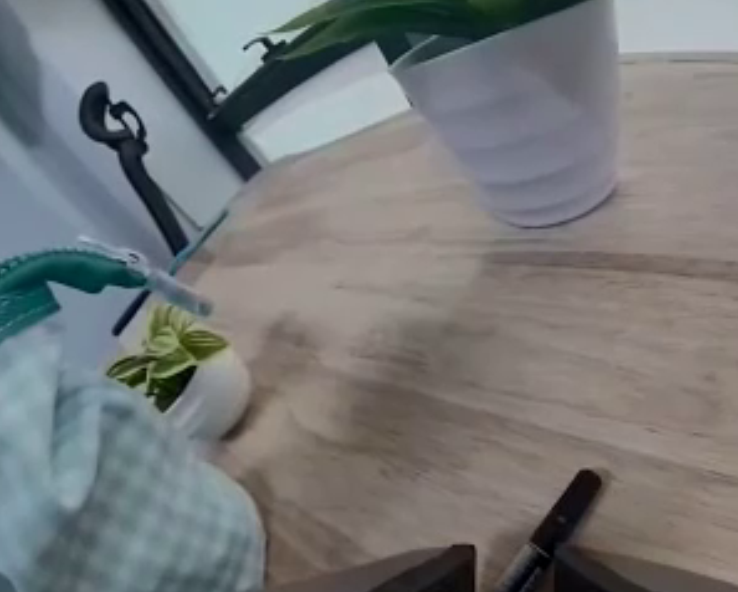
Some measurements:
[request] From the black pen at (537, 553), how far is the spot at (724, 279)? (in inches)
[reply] 4.9 inches.
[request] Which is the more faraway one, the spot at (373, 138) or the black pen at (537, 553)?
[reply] The spot at (373, 138).
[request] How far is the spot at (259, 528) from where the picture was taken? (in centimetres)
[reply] 16.1 centimetres.
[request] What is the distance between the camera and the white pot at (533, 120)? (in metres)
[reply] 0.137 metres.
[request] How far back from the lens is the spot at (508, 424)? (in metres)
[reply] 0.122 metres.
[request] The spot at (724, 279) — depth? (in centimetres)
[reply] 10.0 centimetres.
